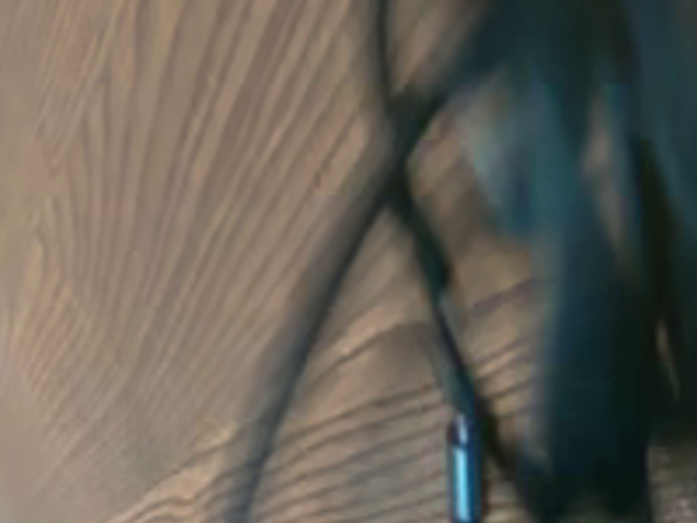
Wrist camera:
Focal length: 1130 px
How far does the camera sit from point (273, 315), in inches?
It's roughly 12.8in from the lens.

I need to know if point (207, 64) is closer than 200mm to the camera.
no

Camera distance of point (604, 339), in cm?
22.0cm or so.

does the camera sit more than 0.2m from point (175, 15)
yes

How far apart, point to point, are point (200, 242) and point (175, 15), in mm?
Estimated: 69mm.

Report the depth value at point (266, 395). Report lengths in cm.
Depth: 34.5cm.

